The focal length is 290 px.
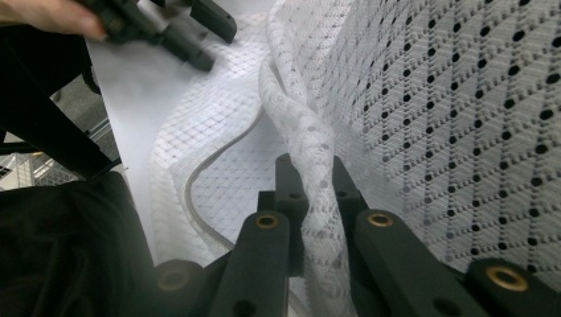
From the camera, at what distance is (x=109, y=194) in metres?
0.320

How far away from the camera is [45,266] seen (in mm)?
239

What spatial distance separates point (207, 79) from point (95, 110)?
4.897ft

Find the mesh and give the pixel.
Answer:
(316, 173)

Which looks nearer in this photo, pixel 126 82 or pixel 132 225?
pixel 126 82

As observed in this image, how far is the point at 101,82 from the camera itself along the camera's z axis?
0.264 meters

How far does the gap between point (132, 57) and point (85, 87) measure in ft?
5.248

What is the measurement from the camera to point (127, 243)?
0.278 metres

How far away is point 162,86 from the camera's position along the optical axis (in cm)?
23.6

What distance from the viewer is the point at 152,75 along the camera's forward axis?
0.246 metres

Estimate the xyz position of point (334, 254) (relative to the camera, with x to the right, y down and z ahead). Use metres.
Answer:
(0.014, 0.025, 0.074)

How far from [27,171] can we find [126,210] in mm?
1120

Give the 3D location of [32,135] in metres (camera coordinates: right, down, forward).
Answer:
(-0.362, -0.035, 0.416)

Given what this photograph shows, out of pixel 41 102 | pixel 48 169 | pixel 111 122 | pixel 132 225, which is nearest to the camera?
pixel 111 122

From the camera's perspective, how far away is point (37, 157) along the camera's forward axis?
1232mm

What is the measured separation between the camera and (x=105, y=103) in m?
0.248

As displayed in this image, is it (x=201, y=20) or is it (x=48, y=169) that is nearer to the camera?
(x=201, y=20)

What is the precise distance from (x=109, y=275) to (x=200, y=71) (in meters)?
0.196
